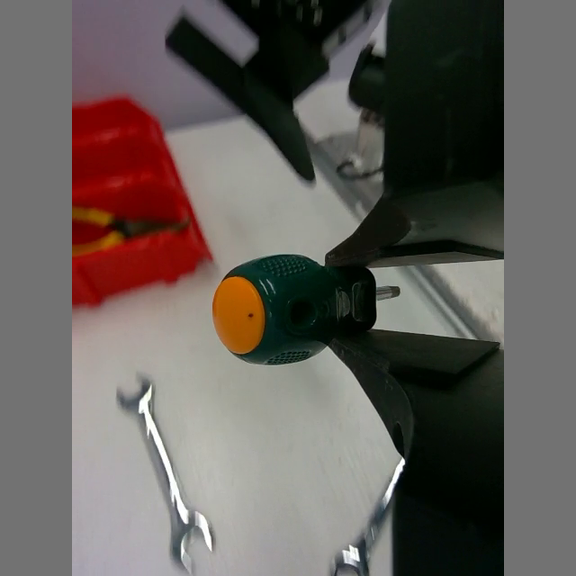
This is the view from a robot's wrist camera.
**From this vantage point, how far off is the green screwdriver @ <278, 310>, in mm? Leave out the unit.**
90

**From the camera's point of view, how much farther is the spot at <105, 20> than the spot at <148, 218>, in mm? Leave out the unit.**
78

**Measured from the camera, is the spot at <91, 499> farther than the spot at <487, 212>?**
Yes.

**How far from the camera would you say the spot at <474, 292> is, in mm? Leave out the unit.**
426

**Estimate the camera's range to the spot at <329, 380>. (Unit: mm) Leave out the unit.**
362

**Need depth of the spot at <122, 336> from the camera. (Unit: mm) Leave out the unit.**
399

